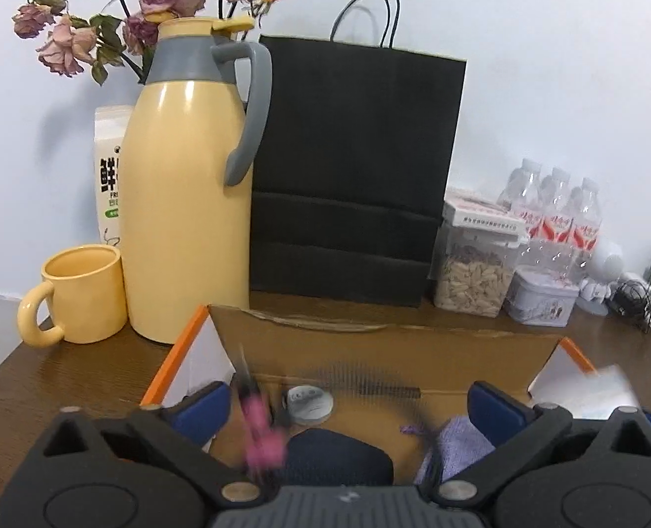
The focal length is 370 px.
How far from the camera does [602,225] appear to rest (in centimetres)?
54.7

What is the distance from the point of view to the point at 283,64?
0.398 m

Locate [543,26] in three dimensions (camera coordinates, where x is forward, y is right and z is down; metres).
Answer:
(0.431, 0.341, -0.398)

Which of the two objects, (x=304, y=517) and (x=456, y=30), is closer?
(x=304, y=517)

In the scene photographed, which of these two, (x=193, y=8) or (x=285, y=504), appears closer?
(x=285, y=504)

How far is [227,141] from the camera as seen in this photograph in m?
0.301

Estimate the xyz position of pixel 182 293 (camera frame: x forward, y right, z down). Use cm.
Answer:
(32.8, -13.4, 2.6)

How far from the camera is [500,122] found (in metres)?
0.501

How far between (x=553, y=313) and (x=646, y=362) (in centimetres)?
18.5

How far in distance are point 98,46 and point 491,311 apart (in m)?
0.613

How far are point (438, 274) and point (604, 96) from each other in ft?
1.507

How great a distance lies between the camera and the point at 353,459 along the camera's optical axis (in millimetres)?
209

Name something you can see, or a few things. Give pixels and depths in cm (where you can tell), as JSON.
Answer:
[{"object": "cable", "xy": [264, 432]}, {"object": "cardboard box", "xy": [381, 348], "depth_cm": 29.9}, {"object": "purple cloth", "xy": [456, 438]}]

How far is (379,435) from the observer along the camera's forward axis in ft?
0.864

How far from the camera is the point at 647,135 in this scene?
0.474 meters

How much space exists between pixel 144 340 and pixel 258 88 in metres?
0.265

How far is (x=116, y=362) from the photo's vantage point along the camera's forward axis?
12.01 inches

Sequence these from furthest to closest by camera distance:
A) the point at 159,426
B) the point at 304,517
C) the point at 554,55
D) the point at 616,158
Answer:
the point at 616,158 > the point at 554,55 > the point at 159,426 > the point at 304,517
